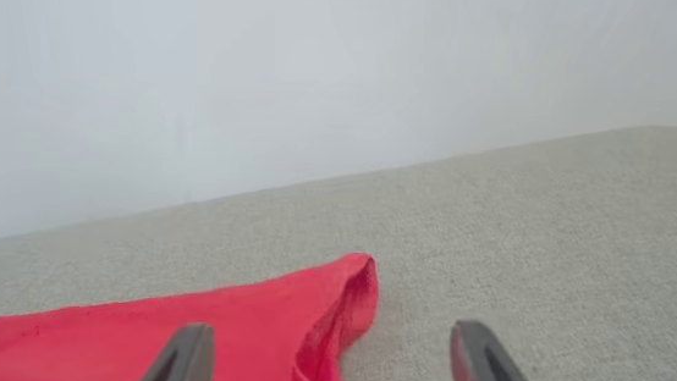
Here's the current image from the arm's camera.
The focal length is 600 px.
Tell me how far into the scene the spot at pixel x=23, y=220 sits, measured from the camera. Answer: It's 620 mm away.
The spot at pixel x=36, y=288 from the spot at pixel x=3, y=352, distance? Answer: Roughly 70 mm.
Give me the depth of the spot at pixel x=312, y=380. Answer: 239 mm, roughly.
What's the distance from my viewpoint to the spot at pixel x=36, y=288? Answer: Somewhere near 362 mm.
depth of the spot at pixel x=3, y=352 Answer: The depth is 297 mm.
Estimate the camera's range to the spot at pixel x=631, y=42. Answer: Somewhere near 564 mm.
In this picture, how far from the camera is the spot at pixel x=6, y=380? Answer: I'd estimate 275 mm.
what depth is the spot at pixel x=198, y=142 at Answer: Close to 593 mm.
